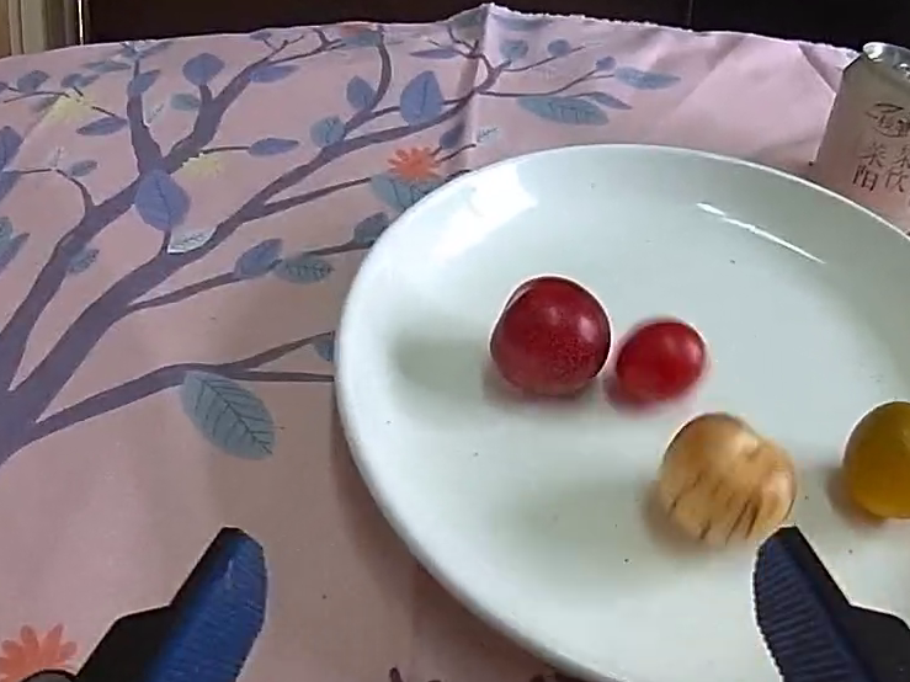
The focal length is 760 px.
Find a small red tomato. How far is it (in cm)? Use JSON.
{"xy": [659, 361], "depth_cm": 25.4}
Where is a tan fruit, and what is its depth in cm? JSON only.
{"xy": [723, 480], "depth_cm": 20.8}
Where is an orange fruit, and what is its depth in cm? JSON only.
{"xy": [895, 459], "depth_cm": 21.1}
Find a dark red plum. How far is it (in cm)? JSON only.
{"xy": [551, 336], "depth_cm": 23.7}
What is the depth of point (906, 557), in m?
0.217
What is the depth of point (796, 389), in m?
0.272
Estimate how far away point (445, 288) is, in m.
0.280
